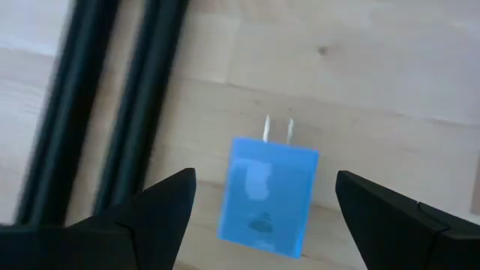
Which side of the photo, top or bottom, should a crop start from so that the black frame rails at pixel x=145, y=112 disappears before the blue plug at pixel x=267, y=196?
Answer: top
Is the x-value of the blue plug at pixel x=267, y=196 larger than that of the black frame rails at pixel x=145, y=112 in the image?
Answer: yes
If you subtract the horizontal image position of the black frame rails at pixel x=145, y=112 from that of the blue plug at pixel x=267, y=196, measured from the left edge, is the result positive?
Answer: yes
